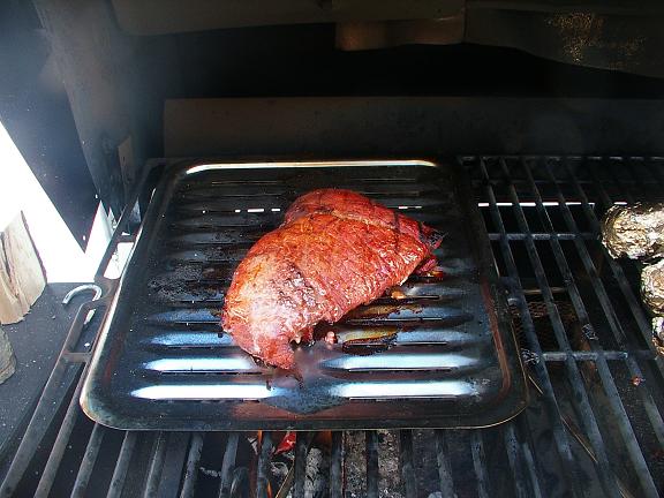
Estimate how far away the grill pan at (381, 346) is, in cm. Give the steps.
Endpoints: (78, 399), (527, 391)
Real span ≈ 41.8 cm
Span in the image = √((527 - 78)² + (399 - 391)²) = 449 px
Focal length ≈ 710 px
Distance = focal length · real span / span in the image = 710 · 41.8 / 449 = 66.1 cm
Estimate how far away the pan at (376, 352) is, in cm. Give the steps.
Endpoints: (79, 398), (527, 390)
Real span ≈ 41.7 cm
Span in the image = √((527 - 79)² + (398 - 390)²) = 448 px
Distance = focal length · real span / span in the image = 710 · 41.7 / 448 = 66.1 cm
